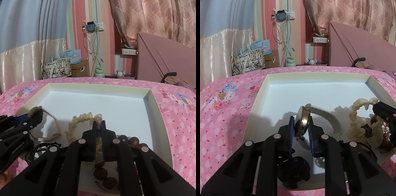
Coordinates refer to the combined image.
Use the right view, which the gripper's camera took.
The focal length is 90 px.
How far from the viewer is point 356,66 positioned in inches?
32.27

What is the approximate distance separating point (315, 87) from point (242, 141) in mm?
205

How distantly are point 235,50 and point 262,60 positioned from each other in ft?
0.787

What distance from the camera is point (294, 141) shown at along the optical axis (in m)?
0.136

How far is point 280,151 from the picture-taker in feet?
0.223

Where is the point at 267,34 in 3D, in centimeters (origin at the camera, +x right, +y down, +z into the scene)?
(-31.9, -64.6, 75.6)

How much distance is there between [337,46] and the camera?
0.768 meters

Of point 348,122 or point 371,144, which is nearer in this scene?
point 371,144

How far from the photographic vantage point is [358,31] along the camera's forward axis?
68.6cm

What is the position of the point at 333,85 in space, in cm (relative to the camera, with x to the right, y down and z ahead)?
(9.9, -3.5, 24.6)

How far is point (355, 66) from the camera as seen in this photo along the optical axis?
82.7 centimetres

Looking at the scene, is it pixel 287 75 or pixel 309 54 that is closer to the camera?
pixel 287 75

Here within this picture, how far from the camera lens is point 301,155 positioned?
4.64 inches

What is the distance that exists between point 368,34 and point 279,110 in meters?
1.312

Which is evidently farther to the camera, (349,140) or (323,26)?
(323,26)

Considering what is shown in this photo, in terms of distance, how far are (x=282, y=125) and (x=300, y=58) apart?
933 millimetres

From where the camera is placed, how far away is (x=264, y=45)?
2.551 ft
